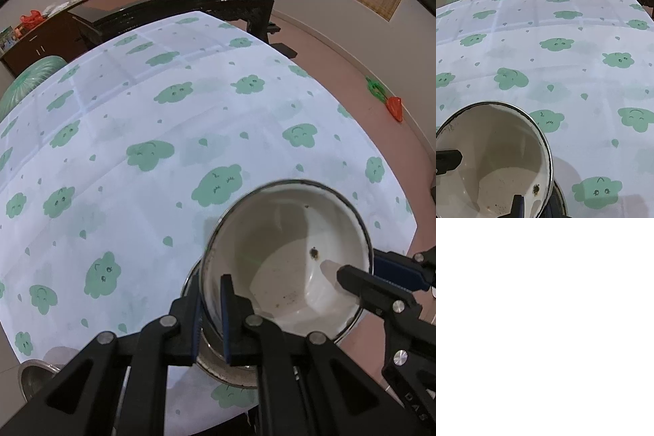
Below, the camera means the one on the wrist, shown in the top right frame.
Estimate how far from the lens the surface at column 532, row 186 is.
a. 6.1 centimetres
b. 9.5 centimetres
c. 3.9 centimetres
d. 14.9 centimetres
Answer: d
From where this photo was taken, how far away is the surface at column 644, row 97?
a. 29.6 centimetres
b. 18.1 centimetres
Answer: a
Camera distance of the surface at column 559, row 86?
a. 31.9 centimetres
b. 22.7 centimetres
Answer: a
